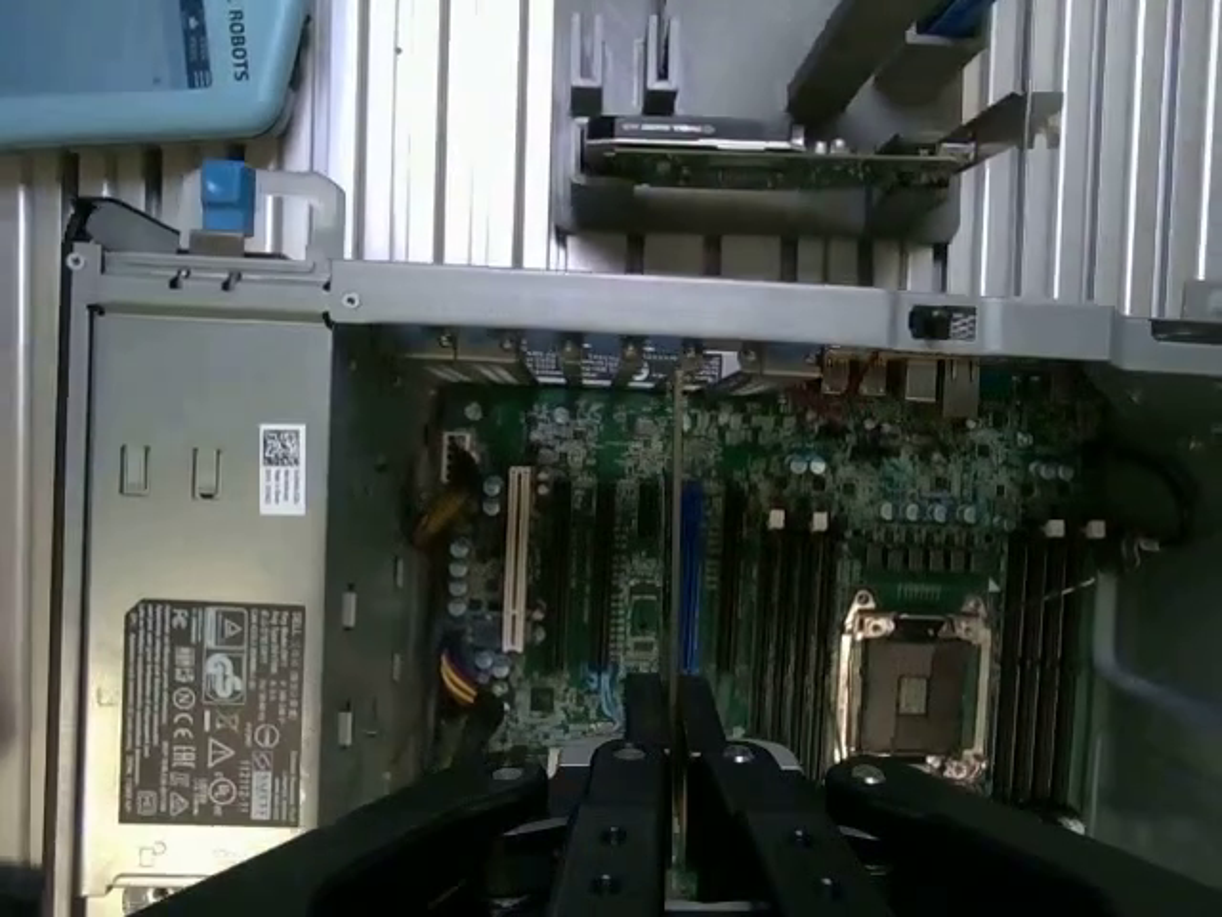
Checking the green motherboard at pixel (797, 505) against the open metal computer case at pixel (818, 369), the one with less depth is the open metal computer case.
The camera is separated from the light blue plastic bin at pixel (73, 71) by 34 centimetres.
